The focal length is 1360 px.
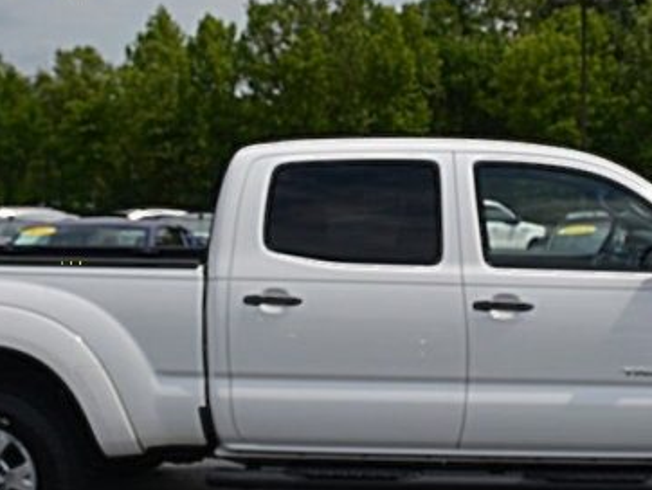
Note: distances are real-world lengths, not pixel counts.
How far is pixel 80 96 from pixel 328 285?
48.3 m

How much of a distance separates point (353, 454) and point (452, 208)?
121cm

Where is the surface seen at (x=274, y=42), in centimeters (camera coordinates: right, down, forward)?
(-189, -745, 5005)

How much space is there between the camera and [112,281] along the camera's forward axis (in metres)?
6.32

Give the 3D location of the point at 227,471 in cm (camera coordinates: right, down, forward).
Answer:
(-44, 102, 631)

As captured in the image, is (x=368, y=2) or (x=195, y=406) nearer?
(x=195, y=406)

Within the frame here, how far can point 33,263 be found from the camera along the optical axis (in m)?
6.56

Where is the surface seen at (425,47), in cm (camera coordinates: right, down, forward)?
(387, -765, 5246)

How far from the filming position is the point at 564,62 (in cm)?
4987

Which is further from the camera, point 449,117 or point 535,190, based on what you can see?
point 449,117

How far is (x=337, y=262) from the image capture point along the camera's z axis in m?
6.26

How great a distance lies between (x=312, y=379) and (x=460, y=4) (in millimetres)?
71294

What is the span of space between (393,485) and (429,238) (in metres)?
1.12

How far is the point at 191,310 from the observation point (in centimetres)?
625

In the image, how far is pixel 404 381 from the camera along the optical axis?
6.14 metres

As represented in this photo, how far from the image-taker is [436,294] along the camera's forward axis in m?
6.12

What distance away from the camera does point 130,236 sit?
1519cm

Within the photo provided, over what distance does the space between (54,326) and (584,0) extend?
32281 mm

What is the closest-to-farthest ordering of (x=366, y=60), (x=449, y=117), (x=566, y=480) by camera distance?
(x=566, y=480) → (x=366, y=60) → (x=449, y=117)

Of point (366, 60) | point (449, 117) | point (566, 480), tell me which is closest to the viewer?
point (566, 480)

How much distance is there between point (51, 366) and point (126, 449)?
51 centimetres

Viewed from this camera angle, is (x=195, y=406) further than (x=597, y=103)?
No

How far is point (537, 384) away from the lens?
6093 millimetres
